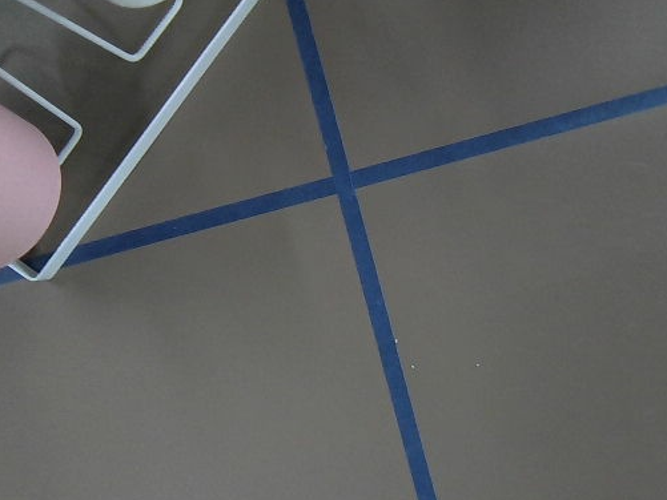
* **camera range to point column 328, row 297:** 0.34 m
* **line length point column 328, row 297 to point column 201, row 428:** 0.10 m
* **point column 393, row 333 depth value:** 0.33 m
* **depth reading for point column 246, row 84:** 0.34 m
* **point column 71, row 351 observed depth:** 0.34 m
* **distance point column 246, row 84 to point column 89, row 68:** 0.09 m
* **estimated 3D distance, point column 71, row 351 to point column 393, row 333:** 0.18 m
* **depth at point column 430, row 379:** 0.33 m
